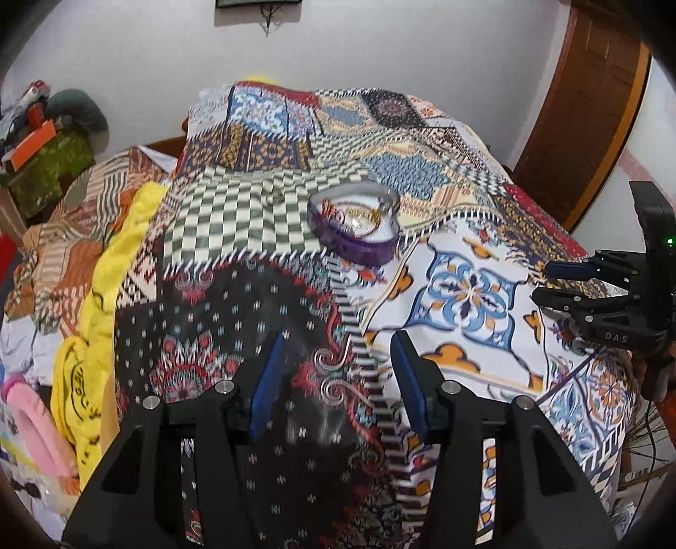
Q: Tell me how far into the scene the jewelry tin @ (354,226) sits, measured from the camera. Roughly is fine.
A: 256 millimeters
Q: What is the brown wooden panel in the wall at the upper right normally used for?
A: Entering or leaving the room
Q: What's the range from the camera to the patchwork bedspread @ (465,292)? Roughly is fine.
A: 190 millimeters
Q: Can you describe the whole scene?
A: A bed in a room with pale walls is covered by a cloth printed with many different patterns, and a purple-sided container with what look like bangles rests on it. Yellow and orange-brown fabrics and other clutter are piled on the left, and a brown door is at the upper right. Black gripper jaws with blue pads reach in from the bottom, and another black gripper is at the right edge.
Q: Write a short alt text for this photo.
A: A purple-sided container of jewelry sits on a bed covered in a patchwork-patterned cloth, with black gripper jaws in view.
